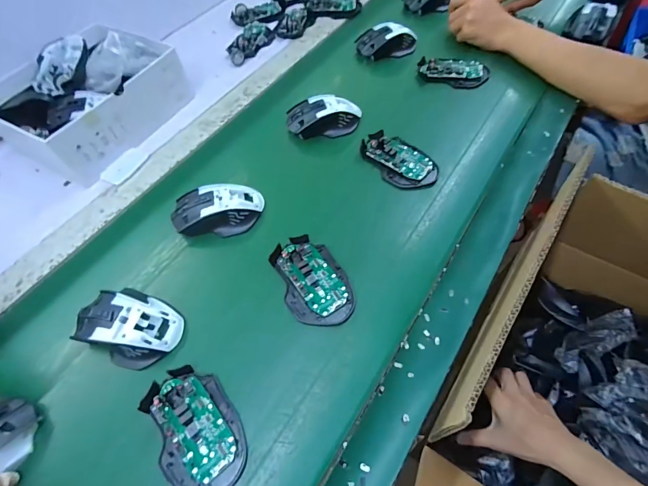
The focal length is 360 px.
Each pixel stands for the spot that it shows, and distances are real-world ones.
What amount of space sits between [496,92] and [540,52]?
88mm

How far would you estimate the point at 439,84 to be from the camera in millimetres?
605

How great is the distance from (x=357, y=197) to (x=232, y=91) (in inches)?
12.47

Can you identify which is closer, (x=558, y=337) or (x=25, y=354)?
(x=25, y=354)

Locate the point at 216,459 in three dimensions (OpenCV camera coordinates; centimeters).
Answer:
(-9.6, 19.3, 31.8)

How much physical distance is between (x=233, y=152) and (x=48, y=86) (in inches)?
12.04

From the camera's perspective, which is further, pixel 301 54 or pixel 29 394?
pixel 301 54

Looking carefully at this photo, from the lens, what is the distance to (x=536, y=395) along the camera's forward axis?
1.514 ft

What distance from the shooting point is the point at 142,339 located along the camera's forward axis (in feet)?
1.196

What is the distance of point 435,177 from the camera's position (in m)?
0.488

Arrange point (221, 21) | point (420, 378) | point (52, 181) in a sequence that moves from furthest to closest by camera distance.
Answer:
point (221, 21) > point (52, 181) > point (420, 378)

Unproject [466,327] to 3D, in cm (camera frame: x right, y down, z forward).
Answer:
(14.8, 8.8, 37.0)

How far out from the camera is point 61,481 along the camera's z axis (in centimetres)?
33.2

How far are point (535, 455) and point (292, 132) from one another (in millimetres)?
509

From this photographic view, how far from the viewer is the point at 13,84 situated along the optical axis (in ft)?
1.728

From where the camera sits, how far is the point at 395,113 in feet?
1.902

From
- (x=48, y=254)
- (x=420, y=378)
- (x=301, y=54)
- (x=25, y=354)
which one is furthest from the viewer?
(x=301, y=54)

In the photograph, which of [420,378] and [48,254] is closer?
[420,378]

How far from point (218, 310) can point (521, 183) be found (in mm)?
420

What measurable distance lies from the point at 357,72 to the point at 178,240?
1.392 feet

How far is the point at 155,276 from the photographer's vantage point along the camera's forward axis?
0.439 metres

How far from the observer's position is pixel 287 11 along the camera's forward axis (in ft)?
2.472

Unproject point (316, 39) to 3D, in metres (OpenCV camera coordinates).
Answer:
(-0.015, -0.395, 0.691)
